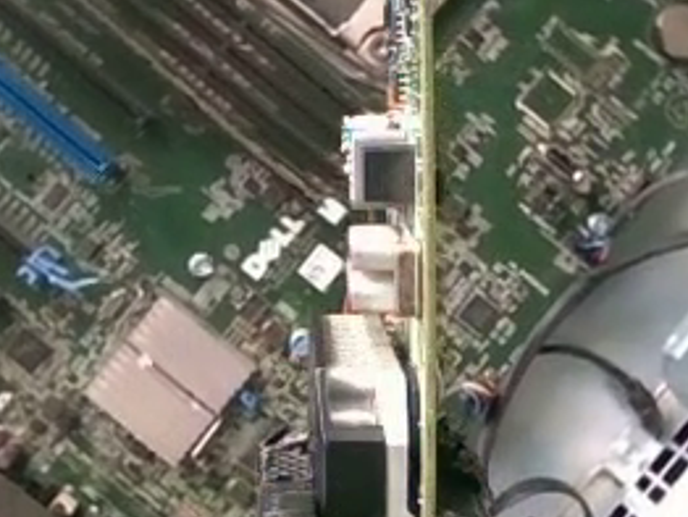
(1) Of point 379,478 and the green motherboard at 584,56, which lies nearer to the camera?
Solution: point 379,478
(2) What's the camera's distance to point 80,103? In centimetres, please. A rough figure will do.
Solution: 35 centimetres.
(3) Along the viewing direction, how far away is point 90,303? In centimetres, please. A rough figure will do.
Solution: Depth: 36 centimetres.
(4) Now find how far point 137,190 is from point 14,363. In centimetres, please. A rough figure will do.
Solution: Just about 7 centimetres.
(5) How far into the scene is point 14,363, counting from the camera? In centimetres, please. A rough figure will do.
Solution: Point 14,363 sits about 36 centimetres away.
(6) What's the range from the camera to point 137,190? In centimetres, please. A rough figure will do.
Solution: It's about 36 centimetres away.
